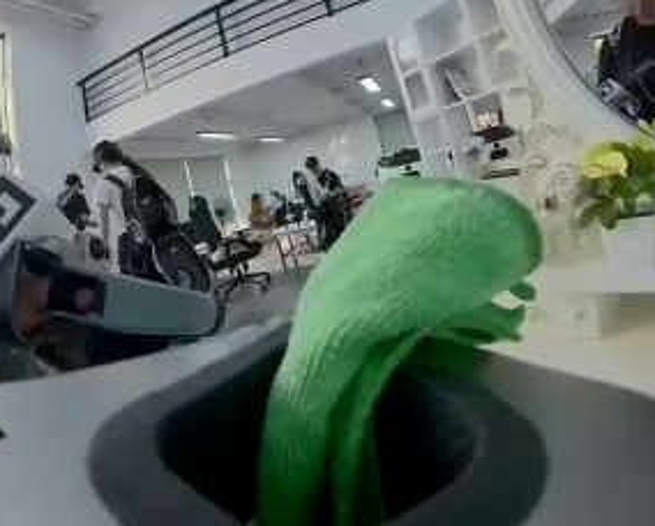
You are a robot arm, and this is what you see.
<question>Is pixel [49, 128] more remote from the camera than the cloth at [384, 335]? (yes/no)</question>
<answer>Yes</answer>
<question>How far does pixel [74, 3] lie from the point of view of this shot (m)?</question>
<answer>3.761 meters</answer>
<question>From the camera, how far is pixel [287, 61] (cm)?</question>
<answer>360.1 centimeters</answer>
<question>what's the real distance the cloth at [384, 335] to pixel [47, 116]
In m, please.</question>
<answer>6.012 meters</answer>
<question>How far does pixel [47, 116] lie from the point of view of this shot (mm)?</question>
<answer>3960 millimeters</answer>
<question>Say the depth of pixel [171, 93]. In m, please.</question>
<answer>4.112 meters</answer>
